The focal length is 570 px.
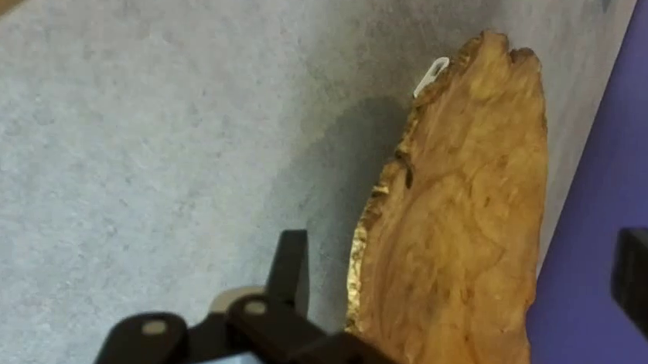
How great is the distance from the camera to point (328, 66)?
0.250 metres

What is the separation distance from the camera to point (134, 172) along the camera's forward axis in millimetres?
179

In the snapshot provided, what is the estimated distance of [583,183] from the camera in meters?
0.670

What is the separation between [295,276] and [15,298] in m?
0.079

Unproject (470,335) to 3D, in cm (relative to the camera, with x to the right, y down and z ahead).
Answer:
(9.5, 9.9, 36.2)

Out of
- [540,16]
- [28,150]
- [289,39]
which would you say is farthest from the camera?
[540,16]

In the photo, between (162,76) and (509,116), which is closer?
(162,76)

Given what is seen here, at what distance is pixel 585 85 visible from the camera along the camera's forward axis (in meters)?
0.627

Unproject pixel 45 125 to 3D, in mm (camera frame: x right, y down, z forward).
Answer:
(-74, -15, 156)

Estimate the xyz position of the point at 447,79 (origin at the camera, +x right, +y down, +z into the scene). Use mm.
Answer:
(50, -41, 227)

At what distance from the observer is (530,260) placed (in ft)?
1.229

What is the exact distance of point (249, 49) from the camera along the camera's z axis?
21.2 cm

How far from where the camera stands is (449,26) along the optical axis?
1.113 ft

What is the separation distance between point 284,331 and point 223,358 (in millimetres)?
15

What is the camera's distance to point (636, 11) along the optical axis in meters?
0.786

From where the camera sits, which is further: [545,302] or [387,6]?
[545,302]

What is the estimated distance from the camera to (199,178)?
20.0 cm

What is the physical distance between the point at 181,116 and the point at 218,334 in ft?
0.312

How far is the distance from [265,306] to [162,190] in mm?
85

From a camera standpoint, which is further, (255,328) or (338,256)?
(338,256)

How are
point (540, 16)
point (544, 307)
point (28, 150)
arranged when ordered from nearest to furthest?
point (28, 150), point (540, 16), point (544, 307)

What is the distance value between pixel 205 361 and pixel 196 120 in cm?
10.2

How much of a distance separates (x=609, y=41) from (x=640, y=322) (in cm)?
65.6
